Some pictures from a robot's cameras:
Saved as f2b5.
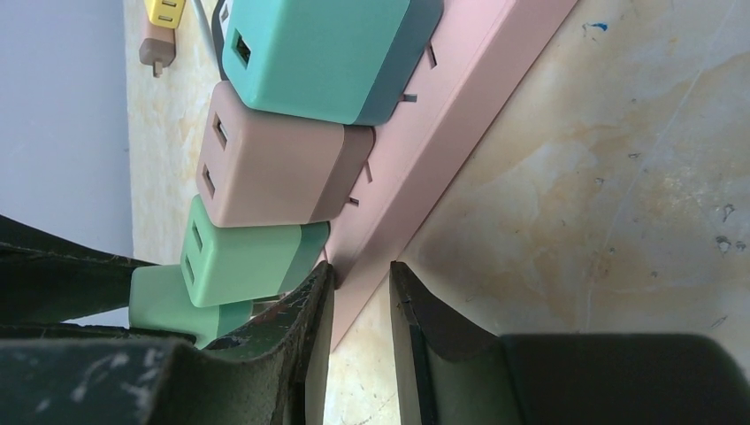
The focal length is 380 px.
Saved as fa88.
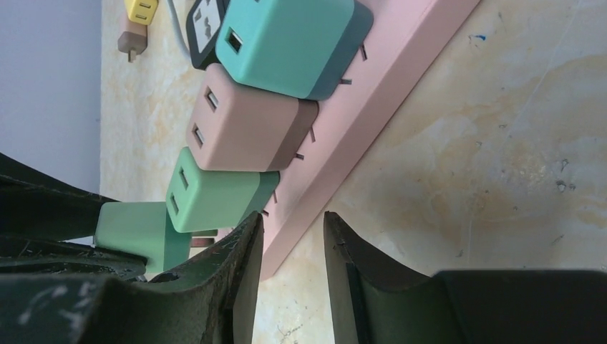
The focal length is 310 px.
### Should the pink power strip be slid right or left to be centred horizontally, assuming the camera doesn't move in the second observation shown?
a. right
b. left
b. left

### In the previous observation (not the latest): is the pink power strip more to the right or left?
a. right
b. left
a. right

